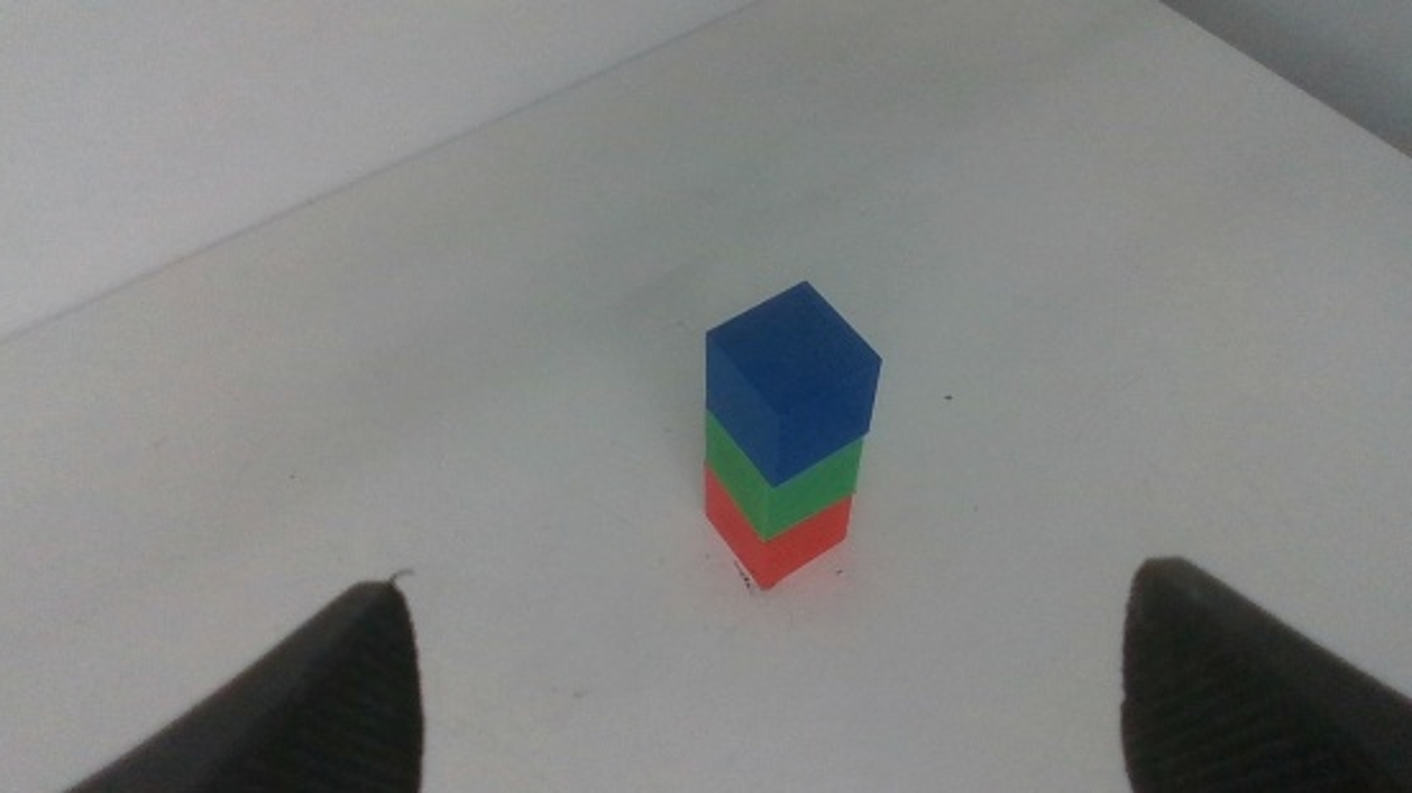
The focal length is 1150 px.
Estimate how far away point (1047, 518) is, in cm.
56.5
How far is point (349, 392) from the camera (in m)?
0.623
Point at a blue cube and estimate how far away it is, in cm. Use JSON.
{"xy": [794, 369], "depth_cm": 44.6}
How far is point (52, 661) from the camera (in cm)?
53.6
